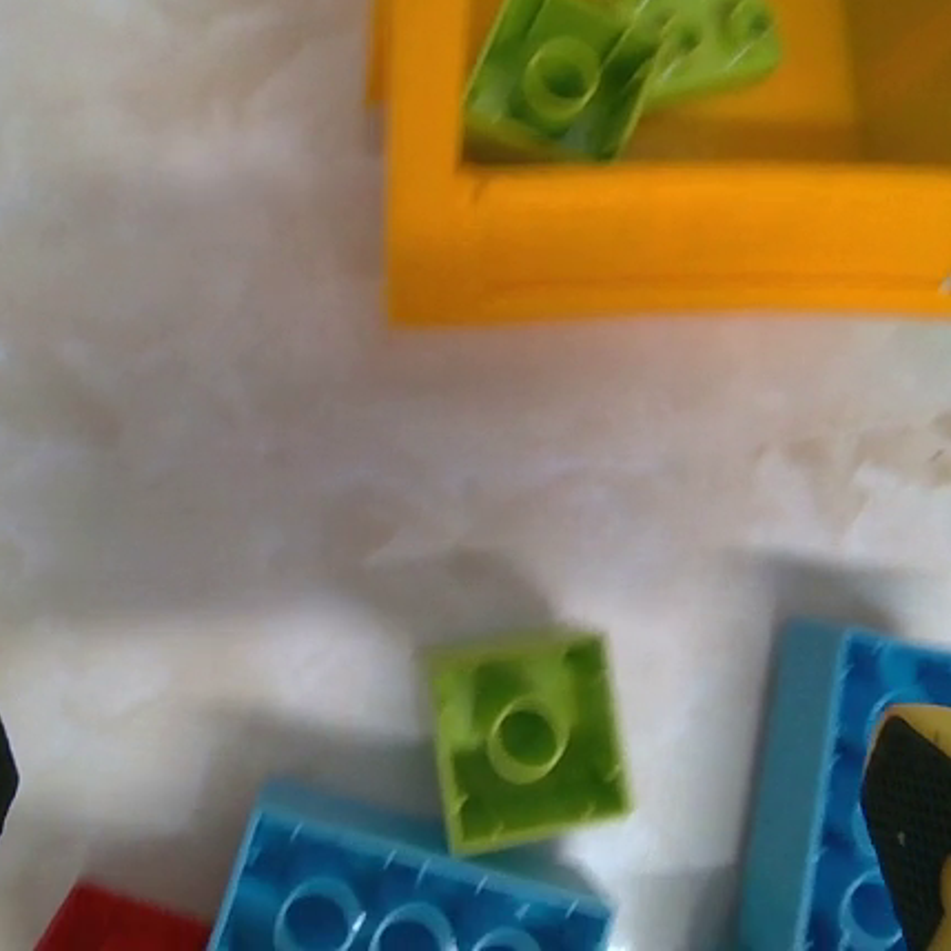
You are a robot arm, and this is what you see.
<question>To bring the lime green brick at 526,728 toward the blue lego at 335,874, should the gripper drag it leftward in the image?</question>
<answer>yes</answer>
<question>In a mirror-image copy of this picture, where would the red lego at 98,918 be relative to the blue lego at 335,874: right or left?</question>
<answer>right</answer>
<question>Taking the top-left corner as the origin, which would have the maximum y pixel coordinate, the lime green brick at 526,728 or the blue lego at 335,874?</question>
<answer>the blue lego</answer>
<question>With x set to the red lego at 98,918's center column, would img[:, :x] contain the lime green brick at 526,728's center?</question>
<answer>no</answer>
